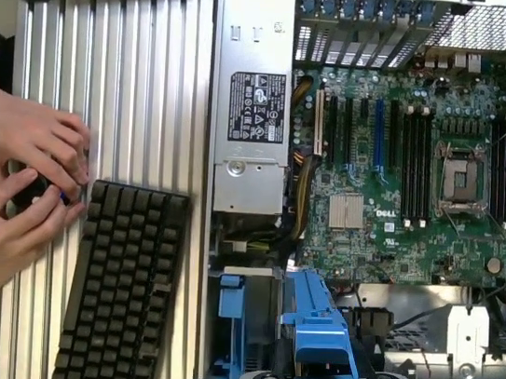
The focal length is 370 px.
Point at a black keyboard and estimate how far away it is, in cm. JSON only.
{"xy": [118, 297], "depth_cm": 45.8}
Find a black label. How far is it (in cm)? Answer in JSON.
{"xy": [257, 121], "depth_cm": 33.8}
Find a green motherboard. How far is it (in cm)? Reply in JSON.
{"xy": [412, 168], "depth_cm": 49.4}
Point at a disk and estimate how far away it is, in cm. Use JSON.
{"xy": [314, 331], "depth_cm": 11.5}
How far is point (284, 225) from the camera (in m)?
0.420
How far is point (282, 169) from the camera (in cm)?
33.9
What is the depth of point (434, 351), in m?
0.413
